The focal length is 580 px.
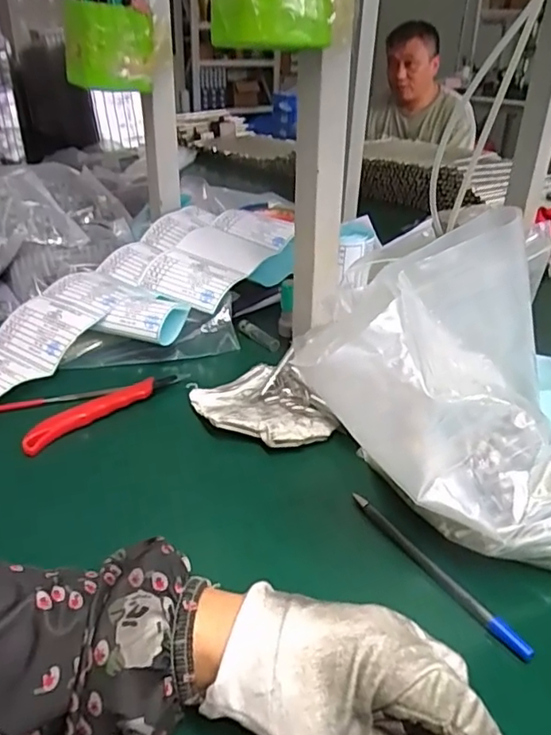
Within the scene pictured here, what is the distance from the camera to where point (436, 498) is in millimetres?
328

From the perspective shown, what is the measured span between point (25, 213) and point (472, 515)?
64.1cm

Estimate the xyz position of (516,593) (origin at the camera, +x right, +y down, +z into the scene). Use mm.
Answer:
(156, 146, 379)

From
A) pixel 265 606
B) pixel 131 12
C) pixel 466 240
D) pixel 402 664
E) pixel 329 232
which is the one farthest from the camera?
pixel 131 12

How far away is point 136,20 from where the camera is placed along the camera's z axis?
60.0 cm

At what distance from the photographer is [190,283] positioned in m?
0.610

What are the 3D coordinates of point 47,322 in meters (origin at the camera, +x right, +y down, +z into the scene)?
(-0.225, -0.045, 0.569)

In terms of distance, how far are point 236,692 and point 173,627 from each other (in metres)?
0.037

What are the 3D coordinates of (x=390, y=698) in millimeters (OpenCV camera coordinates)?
(46, 131, 234)

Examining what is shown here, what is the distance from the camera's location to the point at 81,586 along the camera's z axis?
26.9 centimetres

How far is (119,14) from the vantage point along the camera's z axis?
59.2 cm

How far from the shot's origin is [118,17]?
593 millimetres

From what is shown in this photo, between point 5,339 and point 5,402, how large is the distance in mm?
102

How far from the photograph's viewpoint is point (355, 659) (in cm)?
23.9

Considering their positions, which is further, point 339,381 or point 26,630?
point 339,381

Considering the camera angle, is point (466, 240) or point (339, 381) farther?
point (466, 240)

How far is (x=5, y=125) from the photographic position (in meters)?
1.659

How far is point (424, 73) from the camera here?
7.607 feet

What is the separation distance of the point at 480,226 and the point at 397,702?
248 mm

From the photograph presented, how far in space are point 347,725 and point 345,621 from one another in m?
0.037

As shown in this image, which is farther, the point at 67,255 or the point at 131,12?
the point at 67,255

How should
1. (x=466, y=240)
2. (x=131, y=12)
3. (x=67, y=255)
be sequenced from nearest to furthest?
(x=466, y=240) → (x=131, y=12) → (x=67, y=255)

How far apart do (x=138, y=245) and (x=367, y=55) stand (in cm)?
49.7
